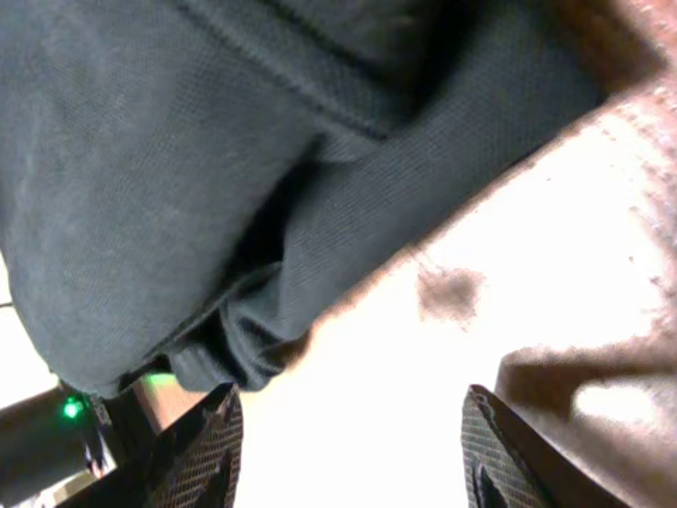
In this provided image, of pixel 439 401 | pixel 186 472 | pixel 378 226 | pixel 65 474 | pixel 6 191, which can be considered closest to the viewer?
pixel 186 472

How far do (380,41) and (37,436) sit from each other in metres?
0.35

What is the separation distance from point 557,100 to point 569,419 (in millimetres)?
58

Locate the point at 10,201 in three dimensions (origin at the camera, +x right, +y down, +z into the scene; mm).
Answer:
(-96, -16, 136)

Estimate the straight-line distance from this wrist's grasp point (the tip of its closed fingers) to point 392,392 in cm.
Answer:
2.9

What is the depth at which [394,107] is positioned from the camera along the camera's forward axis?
0.07m

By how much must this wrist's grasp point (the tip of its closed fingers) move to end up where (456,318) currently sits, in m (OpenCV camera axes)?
(0.023, -0.021, 0.004)

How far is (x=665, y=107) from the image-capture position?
0.06 metres

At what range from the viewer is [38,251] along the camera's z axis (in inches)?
4.80

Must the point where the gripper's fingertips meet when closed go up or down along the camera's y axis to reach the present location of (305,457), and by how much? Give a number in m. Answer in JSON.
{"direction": "down", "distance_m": 0.040}

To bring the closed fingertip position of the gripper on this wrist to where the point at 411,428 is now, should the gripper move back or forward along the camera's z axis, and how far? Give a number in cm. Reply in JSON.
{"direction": "forward", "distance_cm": 2.4}

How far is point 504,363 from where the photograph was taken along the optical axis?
93 mm

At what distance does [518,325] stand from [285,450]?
122 mm

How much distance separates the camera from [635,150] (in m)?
0.07

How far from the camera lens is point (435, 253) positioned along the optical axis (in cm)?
9.8

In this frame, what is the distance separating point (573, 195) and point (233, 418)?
73mm

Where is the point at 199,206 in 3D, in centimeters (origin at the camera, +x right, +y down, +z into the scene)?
(-2.7, -0.9, 8.9)

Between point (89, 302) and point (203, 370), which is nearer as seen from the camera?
point (89, 302)

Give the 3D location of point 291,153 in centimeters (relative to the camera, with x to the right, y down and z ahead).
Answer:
(-0.8, -1.8, 8.1)

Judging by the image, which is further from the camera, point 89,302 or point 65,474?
point 65,474

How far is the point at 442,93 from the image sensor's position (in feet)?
0.24

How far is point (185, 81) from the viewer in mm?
75

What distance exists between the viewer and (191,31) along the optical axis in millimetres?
71

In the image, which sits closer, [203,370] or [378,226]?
[378,226]

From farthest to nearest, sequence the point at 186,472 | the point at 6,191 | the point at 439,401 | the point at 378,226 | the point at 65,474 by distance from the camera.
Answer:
1. the point at 65,474
2. the point at 6,191
3. the point at 439,401
4. the point at 378,226
5. the point at 186,472

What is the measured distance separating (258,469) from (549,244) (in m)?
0.17

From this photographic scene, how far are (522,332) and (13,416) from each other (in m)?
0.35
